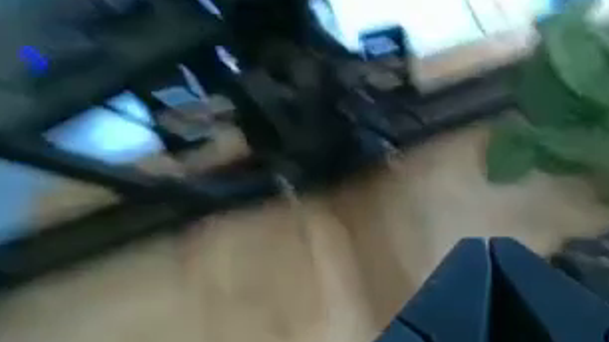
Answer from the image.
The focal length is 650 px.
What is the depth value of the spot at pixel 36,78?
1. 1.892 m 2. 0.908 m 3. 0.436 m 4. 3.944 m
2.

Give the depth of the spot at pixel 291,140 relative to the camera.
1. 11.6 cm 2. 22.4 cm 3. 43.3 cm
3.

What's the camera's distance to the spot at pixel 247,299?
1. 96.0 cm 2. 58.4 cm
2.

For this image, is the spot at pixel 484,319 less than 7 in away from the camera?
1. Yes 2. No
1.

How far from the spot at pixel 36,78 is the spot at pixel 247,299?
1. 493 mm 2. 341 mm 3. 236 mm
1.

